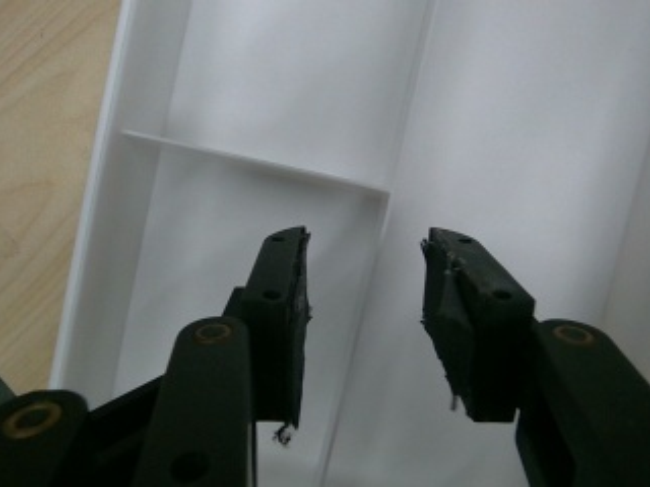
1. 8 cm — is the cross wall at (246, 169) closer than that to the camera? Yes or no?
No.
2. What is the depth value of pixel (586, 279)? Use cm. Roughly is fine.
Estimated at 14 cm.
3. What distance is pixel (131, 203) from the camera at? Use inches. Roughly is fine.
5 in from the camera.
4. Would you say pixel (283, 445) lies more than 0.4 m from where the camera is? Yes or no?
No.
